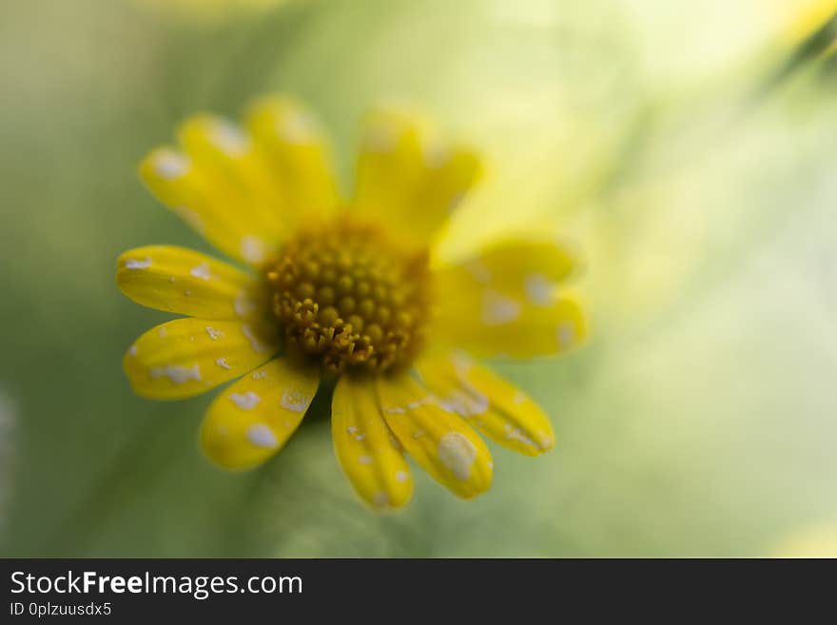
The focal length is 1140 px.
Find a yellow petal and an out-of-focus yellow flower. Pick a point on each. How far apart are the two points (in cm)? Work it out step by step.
Yellow petal: at (195, 357), depth ≈ 5.0 cm
Out-of-focus yellow flower: at (345, 302), depth ≈ 5.5 cm
Gap in the image plane ≈ 0.7 cm
Depth gap = 5.5 − 5.0 = 0.5 cm
Straight-line distance = √(gap in the image plane² + depth gap²) = √(0.7² + 0.5²) = 0.9 cm
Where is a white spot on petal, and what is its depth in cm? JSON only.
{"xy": [177, 373], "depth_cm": 4.9}
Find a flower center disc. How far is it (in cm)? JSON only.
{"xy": [350, 298], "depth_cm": 5.5}
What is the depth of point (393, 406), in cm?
5.3
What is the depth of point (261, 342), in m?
0.05
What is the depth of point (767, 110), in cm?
6.9
